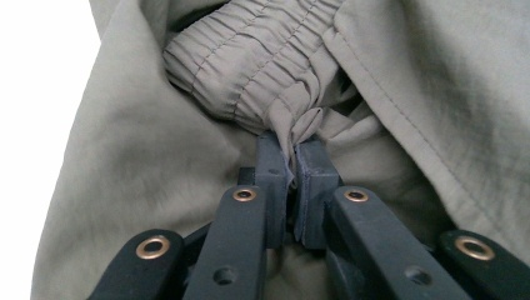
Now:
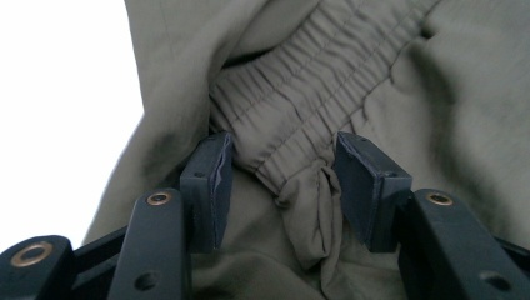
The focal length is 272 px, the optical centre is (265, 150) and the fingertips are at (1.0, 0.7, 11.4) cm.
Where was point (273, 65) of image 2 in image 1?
[231, 12]
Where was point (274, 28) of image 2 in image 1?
out of view
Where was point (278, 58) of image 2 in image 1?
[236, 5]
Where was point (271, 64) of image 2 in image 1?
[229, 11]
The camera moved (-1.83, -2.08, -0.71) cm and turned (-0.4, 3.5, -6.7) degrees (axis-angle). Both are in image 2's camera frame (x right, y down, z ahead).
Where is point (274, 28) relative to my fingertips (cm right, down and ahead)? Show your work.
In image 1: out of view, so can't triangulate
Depth ≈ 11.9 cm
Right of the camera = (x − centre x) × depth / focal length = (274 − 265) × 11.9 / 272 = 0.4 cm
Down from the camera = (y − centre y) × depth / focal length = (28 − 150) × 11.9 / 272 = -5.3 cm
Offset = (right, down, depth) − fingertips = (0.4, -5.3, 11.9) − (1.0, 0.7, 11.4) = (-0.6, -6.0, 0.5) cm
Is that point where the fingertips would close? no
